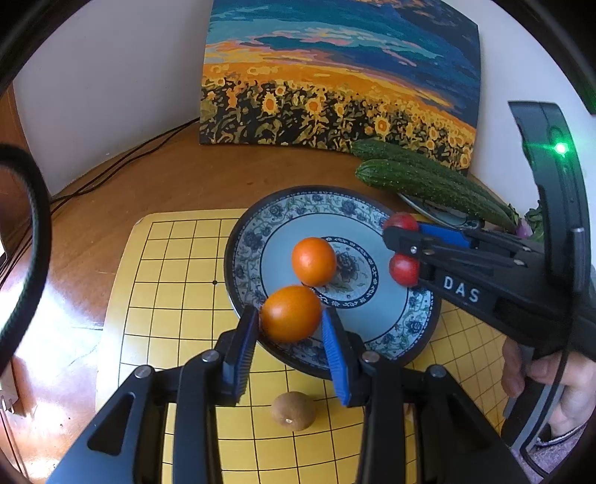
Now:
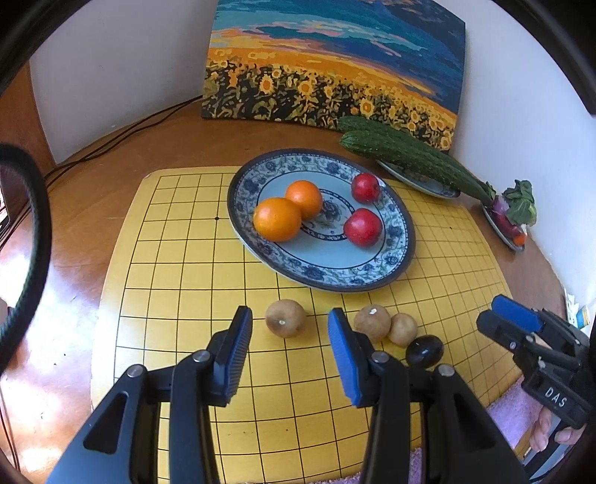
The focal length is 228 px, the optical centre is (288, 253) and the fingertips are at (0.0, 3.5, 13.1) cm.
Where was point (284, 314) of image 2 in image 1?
[292, 413]
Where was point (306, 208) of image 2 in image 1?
[317, 275]
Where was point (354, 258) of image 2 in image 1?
[372, 328]
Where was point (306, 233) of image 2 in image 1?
[319, 300]
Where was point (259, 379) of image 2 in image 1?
[265, 465]
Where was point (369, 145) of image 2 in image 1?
[389, 177]
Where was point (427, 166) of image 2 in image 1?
[452, 197]
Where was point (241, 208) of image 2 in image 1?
[242, 273]
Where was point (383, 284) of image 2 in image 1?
[404, 363]
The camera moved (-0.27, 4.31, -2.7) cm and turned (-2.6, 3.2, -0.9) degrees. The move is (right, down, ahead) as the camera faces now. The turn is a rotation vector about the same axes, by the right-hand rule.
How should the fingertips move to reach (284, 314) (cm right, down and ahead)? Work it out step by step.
In image 1: (292, 413)
Lens distortion: too large to triangulate
Depth by eye ~ 12.7 cm
Right of the camera = (x - centre x) * depth / focal length = (284 - 288) * 12.7 / 228 = -0.2 cm
Down from the camera = (y - centre y) * depth / focal length = (314 - 253) * 12.7 / 228 = 3.4 cm
From the fingertips = (right, down, depth) - fingertips = (-0.2, 3.4, 12.7) - (0.0, 3.5, 13.1) = (-0.2, -0.1, -0.4) cm
Between the fingers? yes
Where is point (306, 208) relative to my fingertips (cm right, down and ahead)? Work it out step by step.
In image 1: (317, 275)
Lens distortion: small
Without the rotation = (317, 275) rotated by (2.6, -3.2, 0.9) degrees = (304, 265)
Parallax in y = 265 - 208 = 57 px
Pixels from centre = 265 - 253 = 12 px
Depth = (focal length * move down - pixels from centre * move ahead) / parallax = (228 * 4.31 - 12 * (-2.7)) / 57 = (982.68 - (-32.4)) / 57 = 1015.08 / 57 = 17.8 cm
Right of the camera = (x - centre x) * depth / focal length = (306 - 288) * 17.8 / 228 = 1.4 cm
Down from the camera = (y - centre y) * depth / focal length = (208 - 253) * 17.8 / 228 = -3.5 cm
From the fingertips = (right, down, depth) - fingertips = (1.4, -3.5, 17.8) - (0.0, 3.5, 13.1) = (1.4, -7.0, 4.7) cm
Between the fingers? no
